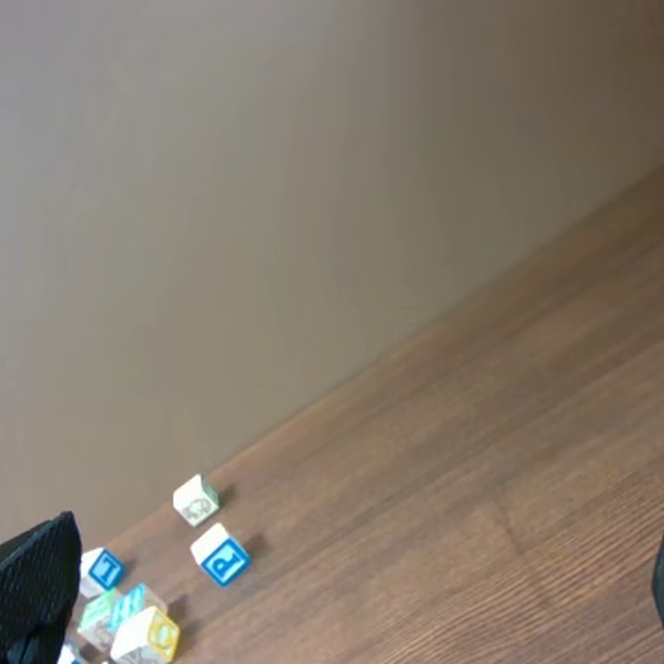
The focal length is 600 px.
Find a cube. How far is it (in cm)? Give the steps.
Pixel: (218, 554)
Edge pixels: (201, 536), (239, 574)
Apparent size = √((239 − 201)² + (574 − 536)²) = 54 px
True size ≈ 4.1 cm
Depth = focal length × true size / apparent size = 600 × 4.1 / 54 = 45.6 cm
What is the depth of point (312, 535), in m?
0.444
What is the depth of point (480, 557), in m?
0.338
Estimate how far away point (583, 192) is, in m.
0.637
